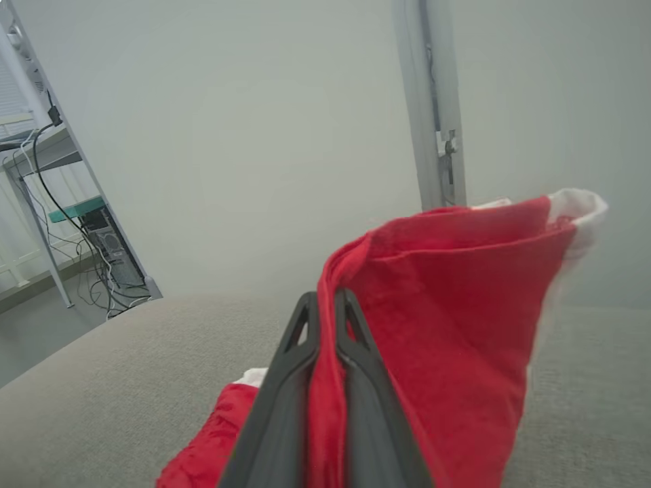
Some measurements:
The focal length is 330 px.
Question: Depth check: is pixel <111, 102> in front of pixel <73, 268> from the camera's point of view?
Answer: Yes

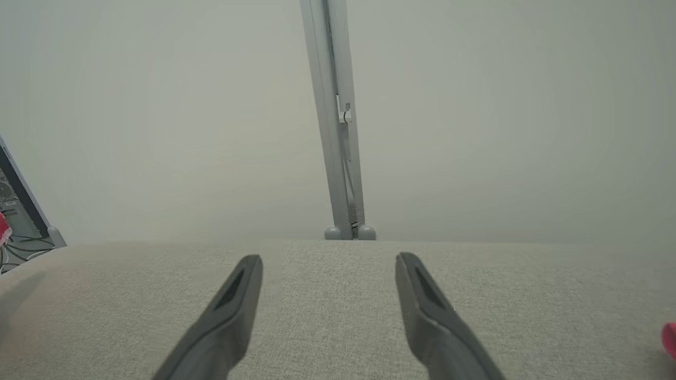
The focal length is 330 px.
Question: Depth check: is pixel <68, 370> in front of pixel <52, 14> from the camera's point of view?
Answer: Yes

